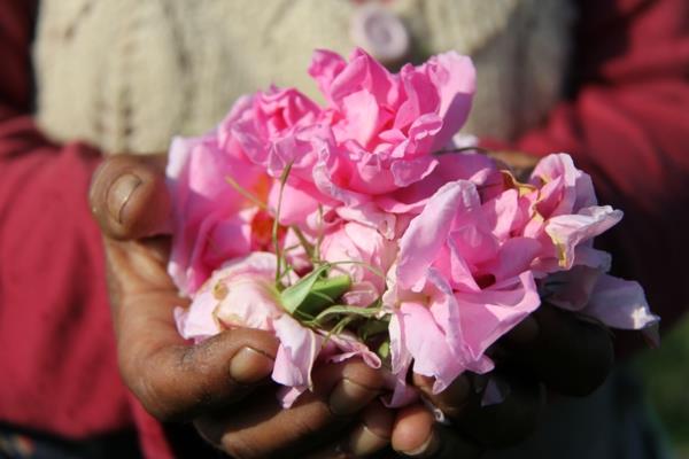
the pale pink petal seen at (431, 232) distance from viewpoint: 37.5 centimetres
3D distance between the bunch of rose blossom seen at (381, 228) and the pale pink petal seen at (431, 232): 2.5 centimetres
